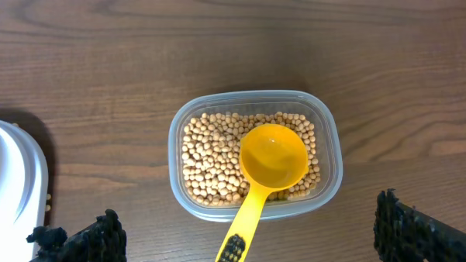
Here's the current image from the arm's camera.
estimated depth of the container near (267, 101): 10.1 inches.
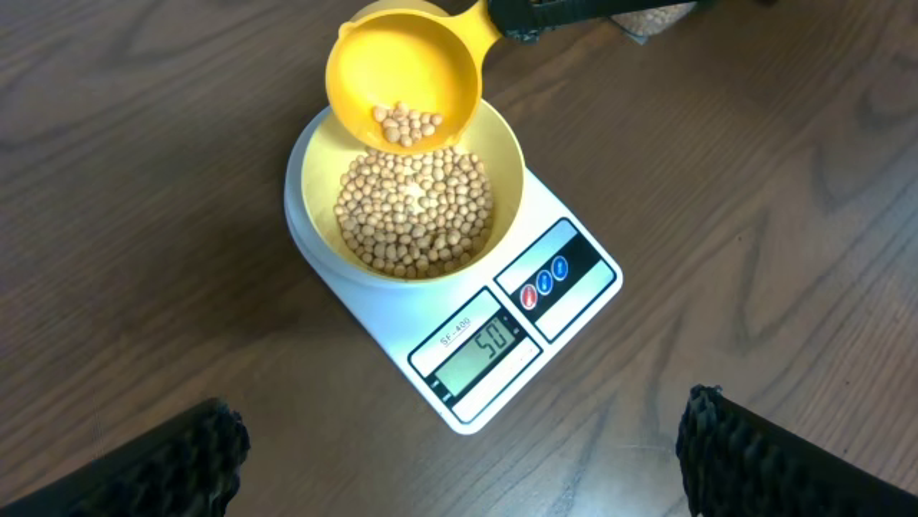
estimated depth of the scale near (469, 332): 11.4 inches.
